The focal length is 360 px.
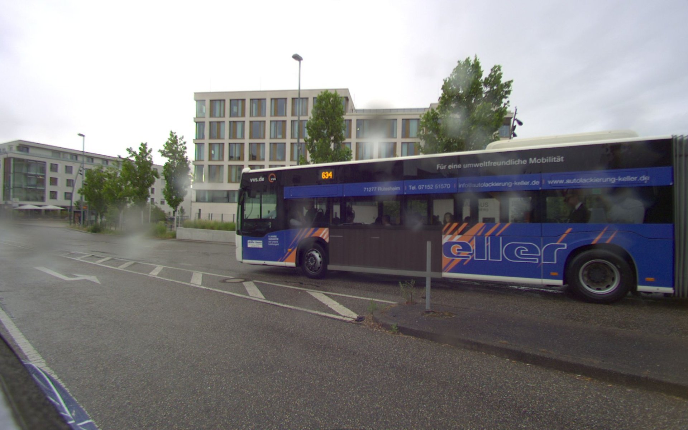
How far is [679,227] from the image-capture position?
5742 mm

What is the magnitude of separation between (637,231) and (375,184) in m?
4.76

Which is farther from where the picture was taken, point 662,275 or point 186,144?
point 186,144

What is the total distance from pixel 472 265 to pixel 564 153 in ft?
8.50

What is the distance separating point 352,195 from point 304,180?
1.45 metres

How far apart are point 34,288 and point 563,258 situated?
1102 centimetres

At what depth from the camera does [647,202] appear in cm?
610

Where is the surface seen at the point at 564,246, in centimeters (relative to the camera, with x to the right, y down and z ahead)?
(408, 57, 646)

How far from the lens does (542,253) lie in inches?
260

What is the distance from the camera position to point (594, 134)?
6.47 metres

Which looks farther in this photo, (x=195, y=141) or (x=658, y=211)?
(x=195, y=141)

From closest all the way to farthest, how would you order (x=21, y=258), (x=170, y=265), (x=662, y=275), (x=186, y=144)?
(x=662, y=275) → (x=170, y=265) → (x=21, y=258) → (x=186, y=144)

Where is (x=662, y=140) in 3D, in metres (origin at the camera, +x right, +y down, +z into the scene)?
(5.32, -1.18, 5.88)

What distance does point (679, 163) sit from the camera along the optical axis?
5.75 metres

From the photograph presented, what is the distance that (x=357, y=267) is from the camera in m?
8.26

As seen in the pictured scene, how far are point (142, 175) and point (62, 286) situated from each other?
23.0m

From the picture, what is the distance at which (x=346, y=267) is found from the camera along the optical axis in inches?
329

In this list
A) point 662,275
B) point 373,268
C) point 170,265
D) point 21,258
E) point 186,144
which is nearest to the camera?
point 662,275

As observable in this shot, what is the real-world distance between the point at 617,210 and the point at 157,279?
32.7 feet

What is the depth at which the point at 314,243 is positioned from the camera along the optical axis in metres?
8.80

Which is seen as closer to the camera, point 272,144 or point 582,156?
point 582,156

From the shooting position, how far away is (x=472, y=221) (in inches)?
284

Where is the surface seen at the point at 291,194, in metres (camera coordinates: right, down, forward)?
(-1.21, -0.50, 9.18)
